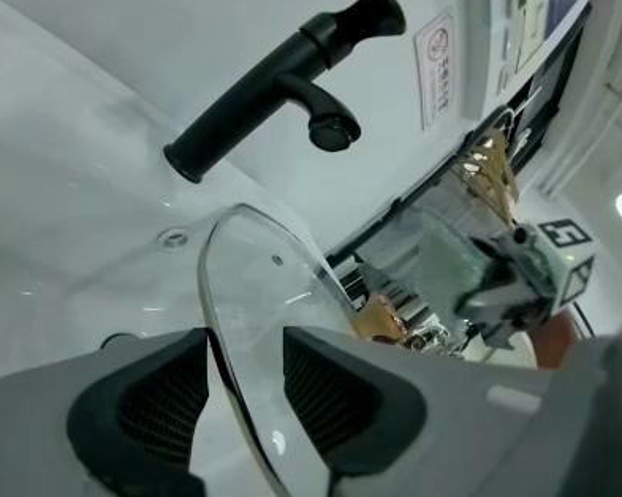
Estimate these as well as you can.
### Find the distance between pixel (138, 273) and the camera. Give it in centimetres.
Around 16.7cm

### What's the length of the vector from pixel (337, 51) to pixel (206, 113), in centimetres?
Around 11.7cm

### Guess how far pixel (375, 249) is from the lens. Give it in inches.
Around 42.3in

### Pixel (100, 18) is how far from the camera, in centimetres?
Around 9.4cm

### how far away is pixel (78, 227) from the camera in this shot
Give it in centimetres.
Around 10.7cm

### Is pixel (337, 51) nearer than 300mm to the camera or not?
Yes

